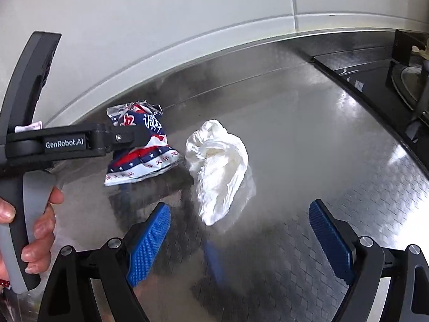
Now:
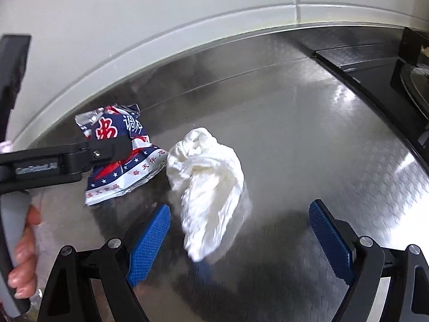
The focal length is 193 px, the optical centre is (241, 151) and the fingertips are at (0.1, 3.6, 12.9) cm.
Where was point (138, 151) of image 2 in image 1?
[154, 148]
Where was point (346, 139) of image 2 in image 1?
[344, 140]
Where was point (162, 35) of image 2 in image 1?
[176, 45]
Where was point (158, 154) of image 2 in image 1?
[171, 155]
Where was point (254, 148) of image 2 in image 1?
[258, 147]
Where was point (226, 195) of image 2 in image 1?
[234, 171]
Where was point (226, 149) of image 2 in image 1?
[234, 137]
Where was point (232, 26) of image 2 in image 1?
[238, 36]
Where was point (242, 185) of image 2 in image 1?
[247, 165]
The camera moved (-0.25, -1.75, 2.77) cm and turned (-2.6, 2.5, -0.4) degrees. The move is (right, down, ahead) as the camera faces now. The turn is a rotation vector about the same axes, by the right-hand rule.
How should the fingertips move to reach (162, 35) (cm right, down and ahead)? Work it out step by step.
In image 1: (176, 45)
Lens distortion: too large to triangulate
Depth by eye ≈ 17.7 cm
Right of the camera ≈ -9.0 cm
Down from the camera ≈ -13.2 cm
Offset = (right, down, depth) − fingertips = (-9.0, -13.2, 17.7) − (0.1, 3.6, 12.9) = (-9.1, -16.8, 4.8) cm
Would closing now pinch that exact spot? no
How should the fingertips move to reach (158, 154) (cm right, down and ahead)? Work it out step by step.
In image 1: (171, 155)
Lens distortion: too large to triangulate
Depth by eye ≈ 15.1 cm
Right of the camera ≈ -7.0 cm
Down from the camera ≈ 0.3 cm
Offset = (right, down, depth) − fingertips = (-7.0, 0.3, 15.1) − (0.1, 3.6, 12.9) = (-7.1, -3.3, 2.2) cm
Would closing now pinch that exact spot? no
